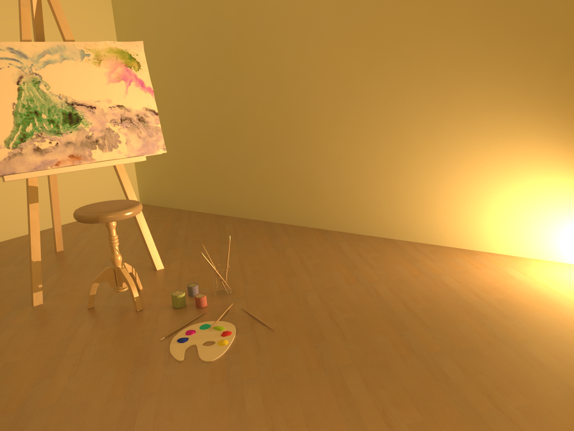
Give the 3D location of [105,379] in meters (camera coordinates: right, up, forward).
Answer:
(-0.75, -0.67, 2.04)

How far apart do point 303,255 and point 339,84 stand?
123cm

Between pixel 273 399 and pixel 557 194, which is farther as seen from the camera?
pixel 557 194

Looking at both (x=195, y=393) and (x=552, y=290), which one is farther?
(x=552, y=290)

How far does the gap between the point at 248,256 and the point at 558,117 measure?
205cm

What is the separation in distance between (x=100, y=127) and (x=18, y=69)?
0.52 meters

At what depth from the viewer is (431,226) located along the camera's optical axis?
336 centimetres

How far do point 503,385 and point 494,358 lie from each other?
181mm

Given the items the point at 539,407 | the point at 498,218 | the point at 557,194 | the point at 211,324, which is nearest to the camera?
the point at 539,407

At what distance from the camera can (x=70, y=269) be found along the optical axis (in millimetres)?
3365

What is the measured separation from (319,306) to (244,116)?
2076mm

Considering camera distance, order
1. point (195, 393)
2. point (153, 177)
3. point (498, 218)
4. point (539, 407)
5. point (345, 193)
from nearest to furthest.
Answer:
point (539, 407), point (195, 393), point (498, 218), point (345, 193), point (153, 177)

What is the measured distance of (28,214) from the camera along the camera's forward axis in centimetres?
281

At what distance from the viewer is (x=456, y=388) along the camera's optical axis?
5.99 ft

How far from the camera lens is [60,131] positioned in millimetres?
2856

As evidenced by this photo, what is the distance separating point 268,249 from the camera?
3512 mm

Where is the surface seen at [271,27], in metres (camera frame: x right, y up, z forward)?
(-0.12, 1.41, 3.74)

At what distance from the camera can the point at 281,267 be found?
10.3 ft

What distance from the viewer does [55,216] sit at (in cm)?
363

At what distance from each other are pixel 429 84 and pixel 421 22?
1.25 ft

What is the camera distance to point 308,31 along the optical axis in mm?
3563

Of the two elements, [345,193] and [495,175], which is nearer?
[495,175]

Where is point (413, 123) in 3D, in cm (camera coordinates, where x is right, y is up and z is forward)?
(83, 60, 326)
